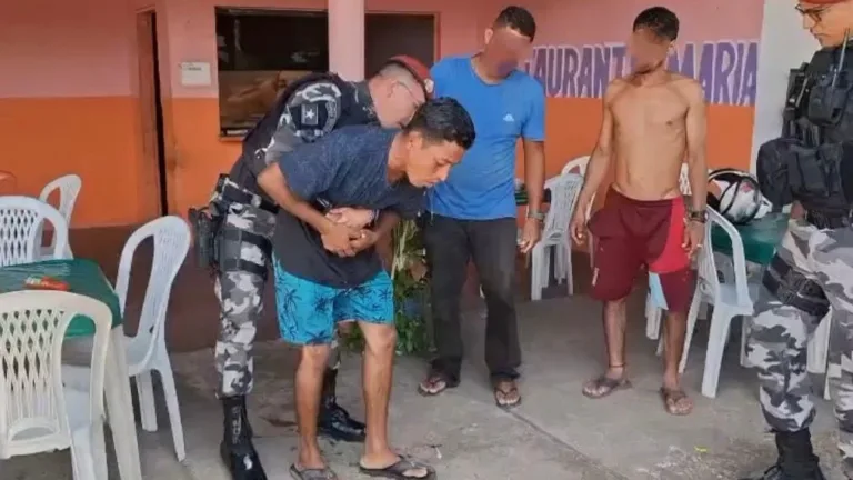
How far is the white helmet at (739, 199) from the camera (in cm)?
416.8
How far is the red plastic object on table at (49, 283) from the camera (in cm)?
285.4
